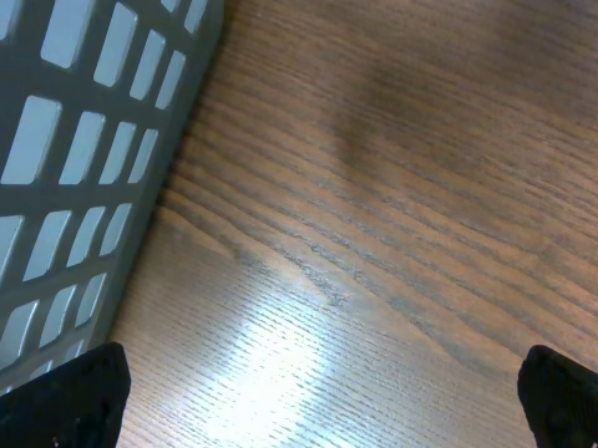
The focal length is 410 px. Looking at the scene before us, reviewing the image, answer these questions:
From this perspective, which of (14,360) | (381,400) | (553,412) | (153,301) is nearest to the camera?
(553,412)

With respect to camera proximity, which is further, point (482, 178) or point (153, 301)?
point (153, 301)

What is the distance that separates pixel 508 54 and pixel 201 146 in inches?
6.86

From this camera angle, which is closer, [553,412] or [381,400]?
[553,412]

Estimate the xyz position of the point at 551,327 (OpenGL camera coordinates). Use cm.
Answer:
(13.4, -5.5, -20.5)

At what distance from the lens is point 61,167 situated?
0.135m

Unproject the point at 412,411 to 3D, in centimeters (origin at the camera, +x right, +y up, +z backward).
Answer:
(6.4, -10.5, -22.2)

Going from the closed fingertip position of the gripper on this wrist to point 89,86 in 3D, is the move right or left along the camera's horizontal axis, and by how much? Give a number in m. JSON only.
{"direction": "left", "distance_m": 0.071}

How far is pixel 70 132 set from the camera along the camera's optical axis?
132mm

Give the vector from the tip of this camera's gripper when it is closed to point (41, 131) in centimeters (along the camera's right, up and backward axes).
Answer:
(-7.9, 6.1, -2.6)

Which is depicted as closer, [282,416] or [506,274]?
[506,274]

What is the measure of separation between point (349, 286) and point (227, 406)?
0.104 meters

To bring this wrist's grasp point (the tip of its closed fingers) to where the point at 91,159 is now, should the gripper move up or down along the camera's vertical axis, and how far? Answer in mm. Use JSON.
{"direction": "up", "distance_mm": 57}

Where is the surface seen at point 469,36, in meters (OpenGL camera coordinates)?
(0.089, 0.098, -0.206)

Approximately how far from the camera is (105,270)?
202 mm

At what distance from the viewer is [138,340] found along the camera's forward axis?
0.828 ft

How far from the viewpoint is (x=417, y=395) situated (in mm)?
221

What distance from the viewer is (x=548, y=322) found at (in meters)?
0.205

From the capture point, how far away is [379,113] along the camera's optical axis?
217 mm

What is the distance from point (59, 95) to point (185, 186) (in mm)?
121

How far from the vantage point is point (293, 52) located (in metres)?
0.225

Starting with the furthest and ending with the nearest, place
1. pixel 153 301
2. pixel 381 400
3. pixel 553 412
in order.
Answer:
pixel 153 301 > pixel 381 400 > pixel 553 412

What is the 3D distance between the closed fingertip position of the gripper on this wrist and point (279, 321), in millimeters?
142

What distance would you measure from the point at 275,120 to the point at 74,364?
17.3 centimetres

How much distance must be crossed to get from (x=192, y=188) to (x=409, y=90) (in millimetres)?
134

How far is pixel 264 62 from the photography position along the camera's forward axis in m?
0.228
